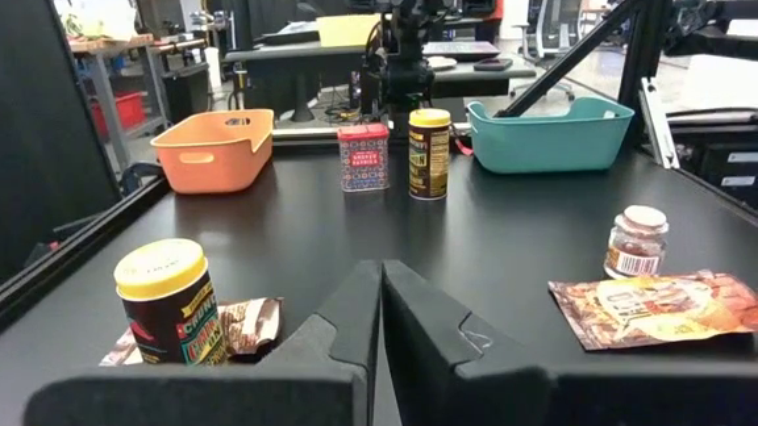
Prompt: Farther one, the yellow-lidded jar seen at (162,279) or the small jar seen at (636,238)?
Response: the small jar

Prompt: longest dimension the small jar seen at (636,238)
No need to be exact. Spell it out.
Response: six centimetres

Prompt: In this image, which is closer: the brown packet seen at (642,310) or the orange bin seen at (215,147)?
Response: the brown packet

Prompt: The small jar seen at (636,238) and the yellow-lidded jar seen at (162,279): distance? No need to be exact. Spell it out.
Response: thirty-six centimetres

